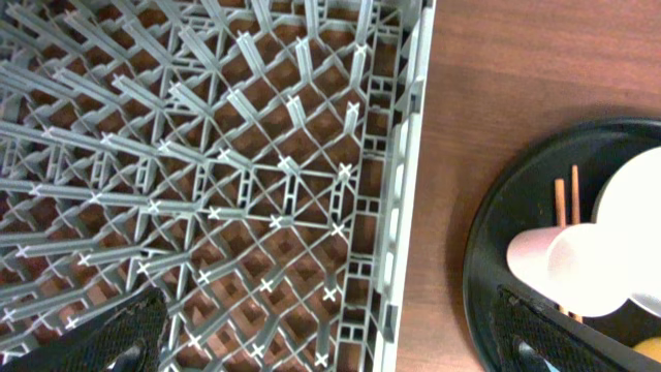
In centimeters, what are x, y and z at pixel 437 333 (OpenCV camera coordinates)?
(11.6, 16.0, 36.5)

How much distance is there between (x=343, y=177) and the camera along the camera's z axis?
1.157 feet

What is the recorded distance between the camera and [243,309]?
0.36m

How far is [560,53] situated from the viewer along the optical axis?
391mm

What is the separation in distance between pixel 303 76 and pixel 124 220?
0.25m

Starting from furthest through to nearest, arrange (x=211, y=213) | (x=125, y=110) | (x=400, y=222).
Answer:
(x=125, y=110), (x=211, y=213), (x=400, y=222)

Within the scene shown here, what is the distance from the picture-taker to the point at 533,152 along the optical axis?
0.37 m

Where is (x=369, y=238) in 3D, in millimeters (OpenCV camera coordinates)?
(41, 56, 365)

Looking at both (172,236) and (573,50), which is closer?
(172,236)

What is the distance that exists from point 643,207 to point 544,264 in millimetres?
188

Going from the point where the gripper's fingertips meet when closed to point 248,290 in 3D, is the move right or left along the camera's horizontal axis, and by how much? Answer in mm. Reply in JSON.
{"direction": "left", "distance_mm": 86}

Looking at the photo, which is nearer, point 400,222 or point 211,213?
point 400,222

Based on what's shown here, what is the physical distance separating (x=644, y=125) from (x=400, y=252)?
0.32 m

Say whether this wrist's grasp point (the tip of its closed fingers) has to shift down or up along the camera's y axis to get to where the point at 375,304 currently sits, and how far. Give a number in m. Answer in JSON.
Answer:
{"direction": "down", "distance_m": 0.089}

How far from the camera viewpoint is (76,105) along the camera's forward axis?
375mm

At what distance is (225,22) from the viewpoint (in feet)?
1.25

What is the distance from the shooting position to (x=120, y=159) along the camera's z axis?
0.37 metres

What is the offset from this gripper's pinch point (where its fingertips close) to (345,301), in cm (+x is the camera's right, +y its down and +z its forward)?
(1.6, 8.7, 25.9)

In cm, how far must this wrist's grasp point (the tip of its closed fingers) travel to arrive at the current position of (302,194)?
27.4

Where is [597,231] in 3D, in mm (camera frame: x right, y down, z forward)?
(228, 39, 285)

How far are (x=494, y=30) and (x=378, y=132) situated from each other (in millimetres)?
190

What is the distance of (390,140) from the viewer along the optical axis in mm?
358

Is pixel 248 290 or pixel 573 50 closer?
pixel 248 290

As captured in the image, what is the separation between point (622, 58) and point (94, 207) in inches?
24.76

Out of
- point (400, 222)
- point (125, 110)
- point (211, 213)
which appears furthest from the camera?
point (125, 110)

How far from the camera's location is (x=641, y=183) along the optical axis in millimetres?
370

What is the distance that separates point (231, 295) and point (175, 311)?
5.9 centimetres
